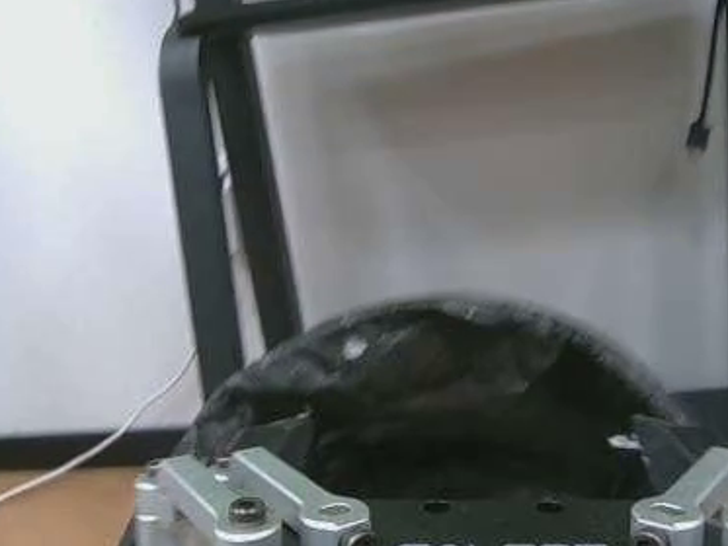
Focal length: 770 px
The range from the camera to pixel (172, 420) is 111.1cm.
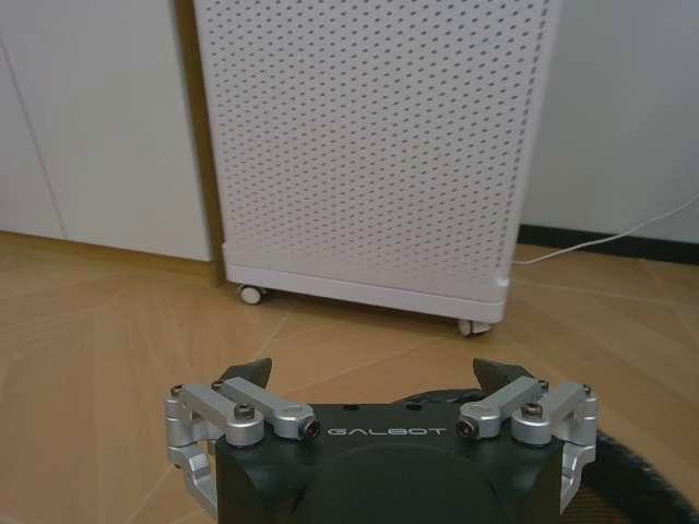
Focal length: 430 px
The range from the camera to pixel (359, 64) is 65.0cm.
